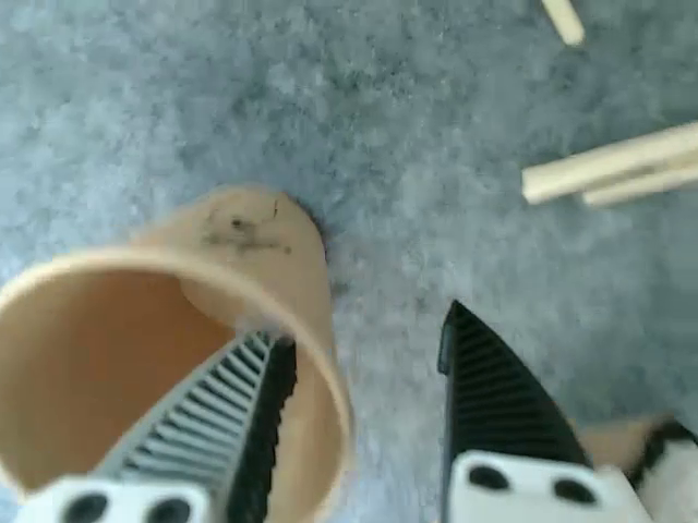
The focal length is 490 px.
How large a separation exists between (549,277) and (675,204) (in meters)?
0.05

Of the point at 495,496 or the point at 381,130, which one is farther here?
the point at 381,130

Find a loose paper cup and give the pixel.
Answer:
(165, 328)

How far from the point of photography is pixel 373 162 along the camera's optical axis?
0.17 meters

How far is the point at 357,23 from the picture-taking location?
154 mm

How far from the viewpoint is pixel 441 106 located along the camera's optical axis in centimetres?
16.5

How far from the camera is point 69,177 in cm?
17.5

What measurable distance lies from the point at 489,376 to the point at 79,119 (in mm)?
153

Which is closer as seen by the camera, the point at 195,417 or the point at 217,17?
the point at 195,417

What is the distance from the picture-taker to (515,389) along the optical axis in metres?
0.10

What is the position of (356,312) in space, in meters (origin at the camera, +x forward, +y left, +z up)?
(0.200, -0.004, -0.020)

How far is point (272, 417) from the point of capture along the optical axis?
105mm

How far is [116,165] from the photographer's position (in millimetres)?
172

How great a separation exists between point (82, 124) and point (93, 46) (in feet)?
0.08

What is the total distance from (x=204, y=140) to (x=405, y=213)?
7.5cm

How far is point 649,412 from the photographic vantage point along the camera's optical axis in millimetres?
213

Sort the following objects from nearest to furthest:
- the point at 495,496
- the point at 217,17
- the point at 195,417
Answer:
the point at 495,496 < the point at 195,417 < the point at 217,17

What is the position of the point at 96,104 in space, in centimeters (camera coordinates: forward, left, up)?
(16.4, 8.3, 5.3)
